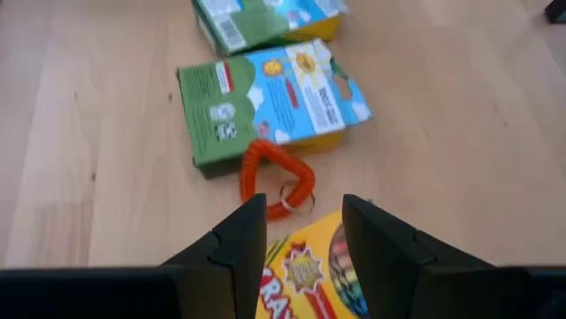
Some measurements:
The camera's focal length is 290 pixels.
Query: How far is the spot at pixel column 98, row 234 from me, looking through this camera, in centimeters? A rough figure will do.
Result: Roughly 18 cm from the viewpoint.
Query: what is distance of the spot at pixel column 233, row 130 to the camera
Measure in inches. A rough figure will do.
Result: Estimated at 7 in.
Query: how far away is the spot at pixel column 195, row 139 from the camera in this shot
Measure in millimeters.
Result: 173 mm.
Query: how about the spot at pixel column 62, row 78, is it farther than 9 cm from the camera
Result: yes
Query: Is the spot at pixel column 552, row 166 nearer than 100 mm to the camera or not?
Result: no
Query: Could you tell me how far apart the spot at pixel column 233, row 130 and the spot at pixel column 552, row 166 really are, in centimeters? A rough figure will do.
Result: My estimate is 23 cm.
